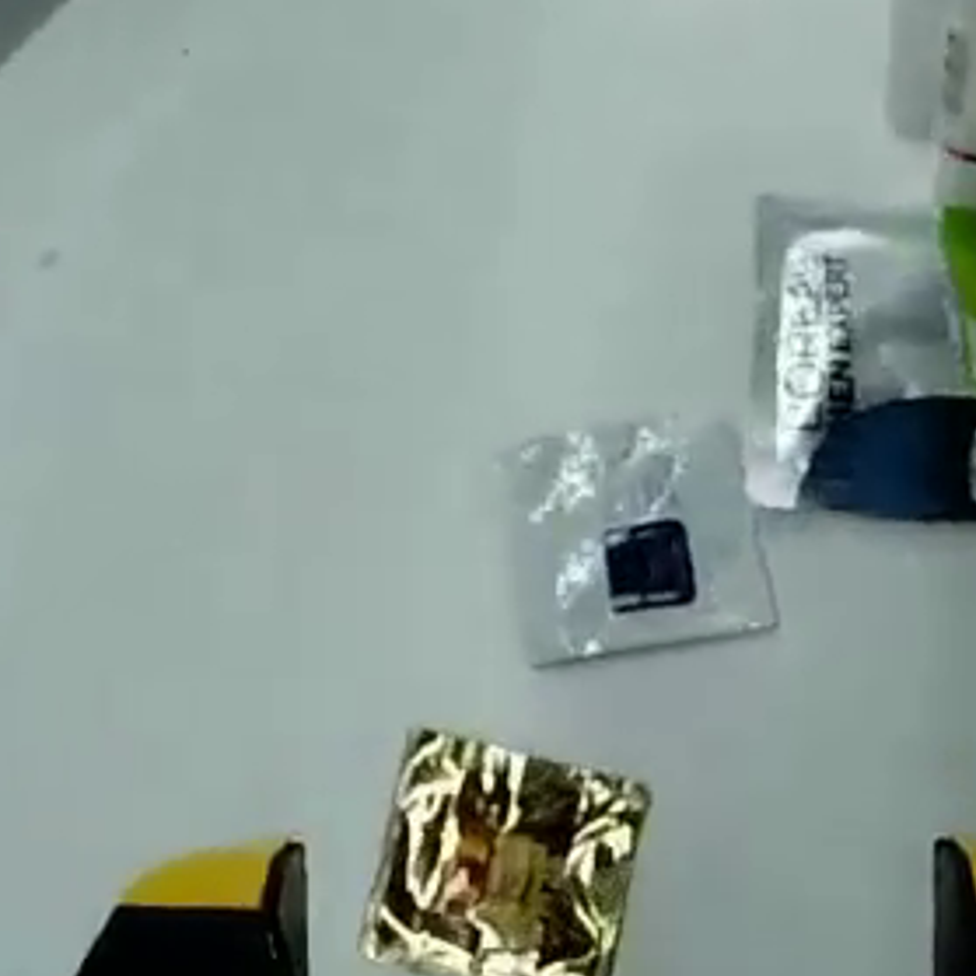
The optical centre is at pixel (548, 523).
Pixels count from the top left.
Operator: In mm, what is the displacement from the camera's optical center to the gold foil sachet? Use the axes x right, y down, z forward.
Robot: (-21, 83, 165)
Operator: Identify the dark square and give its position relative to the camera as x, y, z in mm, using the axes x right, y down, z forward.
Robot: (9, 3, 192)
